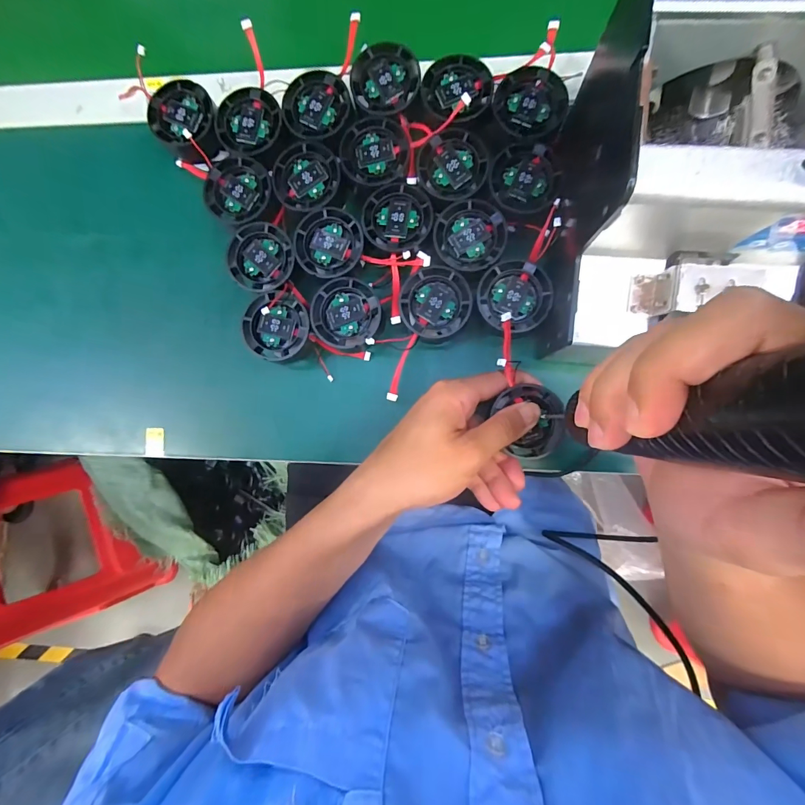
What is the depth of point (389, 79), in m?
0.289
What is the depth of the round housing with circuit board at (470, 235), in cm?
28.9
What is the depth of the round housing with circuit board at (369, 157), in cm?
29.6
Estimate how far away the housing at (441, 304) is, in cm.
29.2
